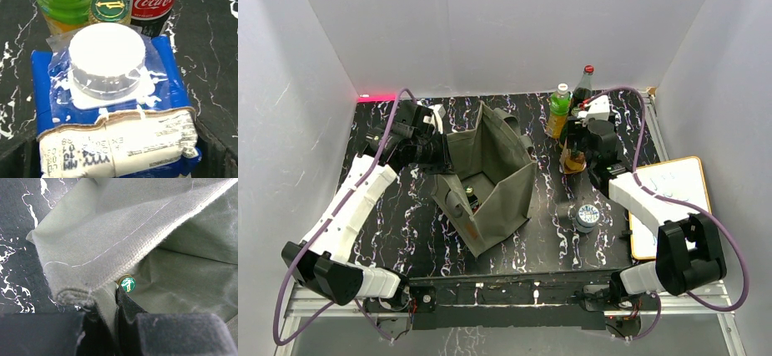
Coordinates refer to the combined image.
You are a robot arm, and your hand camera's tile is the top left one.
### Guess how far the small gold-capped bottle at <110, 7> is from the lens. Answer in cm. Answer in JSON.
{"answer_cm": 18.0}

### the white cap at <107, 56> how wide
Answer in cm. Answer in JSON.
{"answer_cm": 2.7}

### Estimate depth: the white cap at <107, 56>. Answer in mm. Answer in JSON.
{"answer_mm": 102}

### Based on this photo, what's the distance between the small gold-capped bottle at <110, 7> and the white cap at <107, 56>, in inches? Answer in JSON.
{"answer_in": 3.5}

